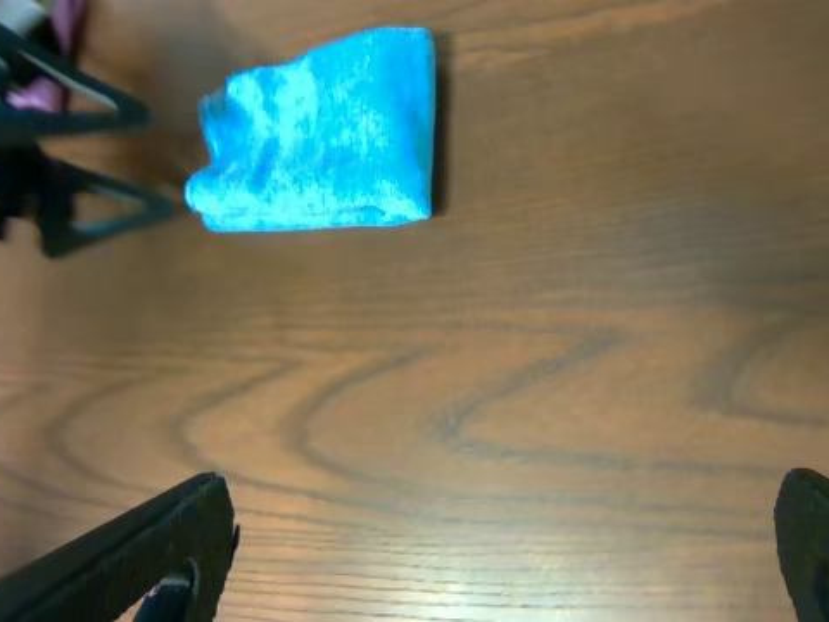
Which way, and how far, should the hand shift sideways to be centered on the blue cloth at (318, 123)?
0.109 m left or so.
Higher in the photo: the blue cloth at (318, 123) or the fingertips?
The blue cloth at (318, 123) is higher in the photo.
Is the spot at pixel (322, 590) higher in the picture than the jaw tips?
No.
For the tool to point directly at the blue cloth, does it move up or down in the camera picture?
Move the hand up.
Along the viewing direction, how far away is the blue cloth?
About 0.336 m.
